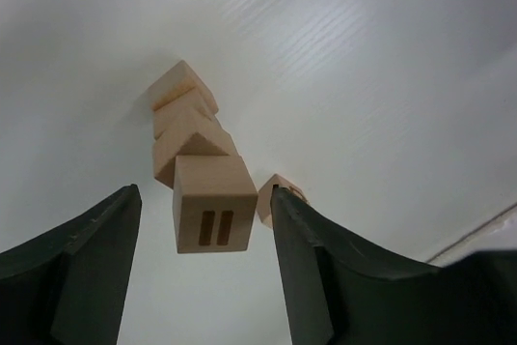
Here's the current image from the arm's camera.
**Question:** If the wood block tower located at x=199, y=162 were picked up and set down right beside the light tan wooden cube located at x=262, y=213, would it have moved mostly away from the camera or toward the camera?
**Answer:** away from the camera

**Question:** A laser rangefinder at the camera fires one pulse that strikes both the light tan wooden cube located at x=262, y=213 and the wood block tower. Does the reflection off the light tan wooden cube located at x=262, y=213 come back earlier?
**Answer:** no

